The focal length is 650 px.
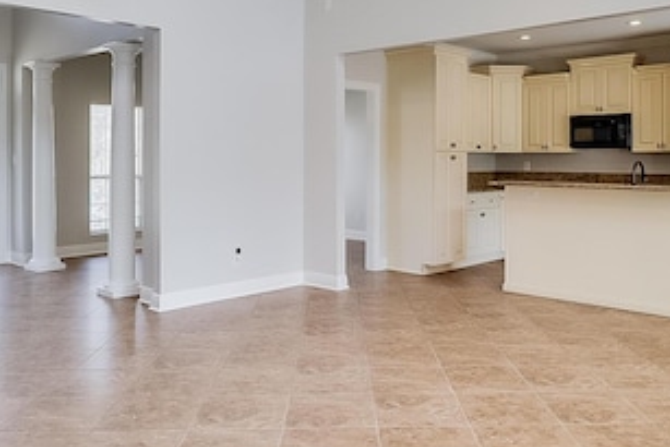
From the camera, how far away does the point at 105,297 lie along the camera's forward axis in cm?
607

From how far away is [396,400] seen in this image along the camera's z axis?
339cm

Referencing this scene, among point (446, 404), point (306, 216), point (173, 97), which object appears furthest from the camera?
point (306, 216)

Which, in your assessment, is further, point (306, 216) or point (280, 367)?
point (306, 216)

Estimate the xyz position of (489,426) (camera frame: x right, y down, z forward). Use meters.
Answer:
(0.71, 0.92, 3.04)

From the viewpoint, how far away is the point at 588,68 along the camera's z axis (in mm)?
7453

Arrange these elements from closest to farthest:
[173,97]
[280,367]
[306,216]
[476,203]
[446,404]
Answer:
[446,404] → [280,367] → [173,97] → [306,216] → [476,203]

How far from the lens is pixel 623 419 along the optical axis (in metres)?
3.09

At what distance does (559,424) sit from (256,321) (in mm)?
2589

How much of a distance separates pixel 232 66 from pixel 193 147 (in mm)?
828

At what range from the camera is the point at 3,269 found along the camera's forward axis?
7.66 meters

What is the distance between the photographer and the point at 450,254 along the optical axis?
23.7ft

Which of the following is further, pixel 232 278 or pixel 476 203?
pixel 476 203

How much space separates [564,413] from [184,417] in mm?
1820

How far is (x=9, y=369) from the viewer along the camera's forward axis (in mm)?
4014

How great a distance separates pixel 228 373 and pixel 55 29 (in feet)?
16.3

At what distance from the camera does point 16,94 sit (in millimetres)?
7817

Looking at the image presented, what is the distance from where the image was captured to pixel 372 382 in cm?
367

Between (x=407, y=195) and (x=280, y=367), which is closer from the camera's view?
(x=280, y=367)

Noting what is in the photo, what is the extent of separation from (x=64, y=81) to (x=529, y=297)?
6.47m

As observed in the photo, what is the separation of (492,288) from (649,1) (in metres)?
3.08

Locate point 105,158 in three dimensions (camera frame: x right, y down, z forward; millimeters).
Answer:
(-3137, -924, 9107)

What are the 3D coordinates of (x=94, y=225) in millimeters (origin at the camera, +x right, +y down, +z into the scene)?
(-3217, 4, 9002)
